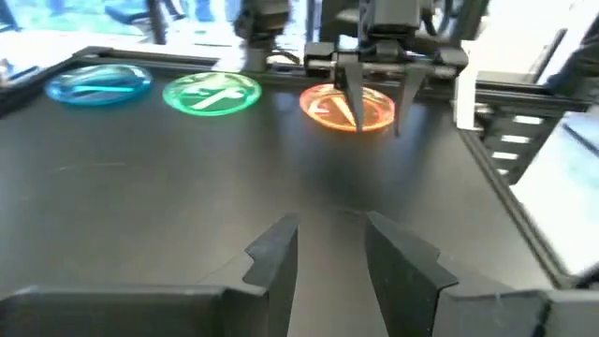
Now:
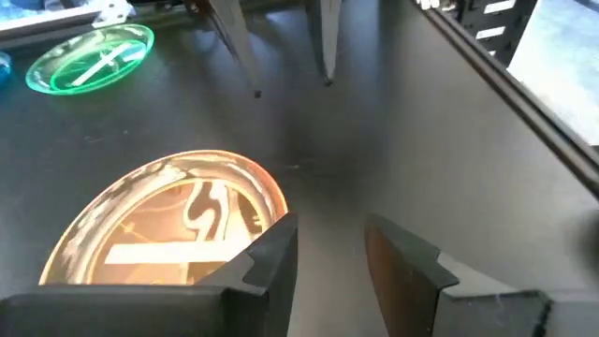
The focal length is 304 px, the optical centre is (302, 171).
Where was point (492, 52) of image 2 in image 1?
[503, 171]
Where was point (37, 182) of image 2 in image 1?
[167, 169]
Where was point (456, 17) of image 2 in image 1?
[481, 137]
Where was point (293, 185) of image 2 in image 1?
[351, 223]
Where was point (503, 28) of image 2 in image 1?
[515, 155]
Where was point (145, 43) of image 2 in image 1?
[251, 93]
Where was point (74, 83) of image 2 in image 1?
[193, 106]
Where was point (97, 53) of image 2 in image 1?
[215, 90]
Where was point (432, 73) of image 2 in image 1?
[457, 175]
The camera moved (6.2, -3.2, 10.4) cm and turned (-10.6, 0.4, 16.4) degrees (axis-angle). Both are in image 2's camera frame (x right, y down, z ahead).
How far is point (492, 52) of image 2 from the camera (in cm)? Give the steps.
Match in image 1: (503, 171)
Lens distortion: small
Corrected for the turn = (503, 171) rotated by (10.6, -0.4, -16.4) degrees = (490, 56)
Parallax in y = 56 - 52 = 4 px, too small to triangulate
Estimated depth ≈ 55.8 cm
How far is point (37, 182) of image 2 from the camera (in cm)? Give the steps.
Match in image 1: (167, 169)
Lens distortion: small
Corrected for the turn = (167, 169) rotated by (10.6, -0.4, -16.4) degrees = (161, 152)
Parallax in x = 161 - 37 = 124 px
Pixels from centre = 161 - 302 = -141 px
Depth = (focal length × move right - pixels from centre × move ahead) / parallax = (304 × 6.2 - (-141) × 10.4) / 124 = (1884.8 - (-1466.4)) / 124 = 3351.2 / 124 = 27.0 cm
